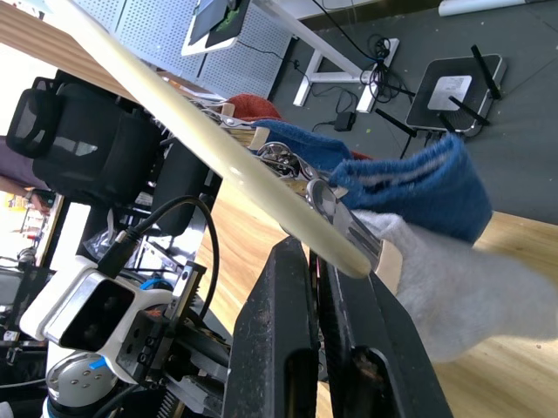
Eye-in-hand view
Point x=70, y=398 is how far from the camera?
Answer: 26.8 cm.
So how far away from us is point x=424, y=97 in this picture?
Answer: 111.3 cm.
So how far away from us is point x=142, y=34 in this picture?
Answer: 147.3 cm.
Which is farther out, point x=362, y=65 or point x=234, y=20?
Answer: Point x=362, y=65.
